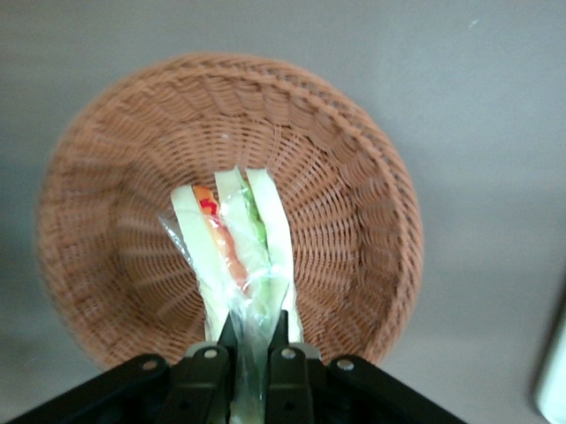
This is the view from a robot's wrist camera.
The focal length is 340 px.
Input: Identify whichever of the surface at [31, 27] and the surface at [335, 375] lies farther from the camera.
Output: The surface at [31, 27]
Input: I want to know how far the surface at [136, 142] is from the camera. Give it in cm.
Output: 27.4 cm
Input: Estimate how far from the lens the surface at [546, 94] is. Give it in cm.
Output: 26.9 cm
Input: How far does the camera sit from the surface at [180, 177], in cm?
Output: 28.4 cm
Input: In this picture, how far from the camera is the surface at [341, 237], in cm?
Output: 28.6 cm
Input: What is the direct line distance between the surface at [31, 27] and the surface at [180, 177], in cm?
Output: 16.5 cm
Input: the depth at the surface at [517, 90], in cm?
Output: 26.9 cm
